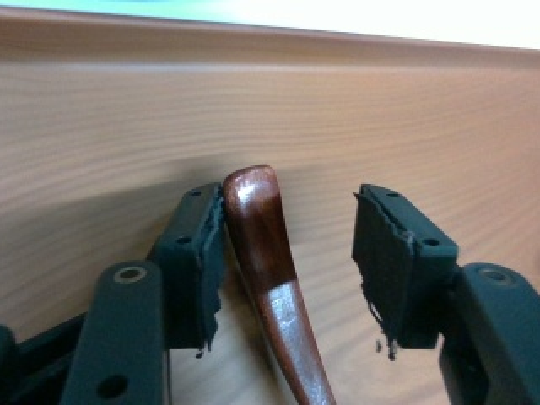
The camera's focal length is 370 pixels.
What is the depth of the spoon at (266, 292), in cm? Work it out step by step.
True size ≈ 1.3 cm
Endpoints: (248, 297), (297, 284)
Size in the image = sqrt((297 - 248)^2 + (297 - 284)^2) = 51 px
Distance from the camera = focal length * true size / size in the image = 370 * 1.3 / 51 = 9.4 cm
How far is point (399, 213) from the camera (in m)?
0.08
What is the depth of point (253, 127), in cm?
12.0
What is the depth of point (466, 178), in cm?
18.1
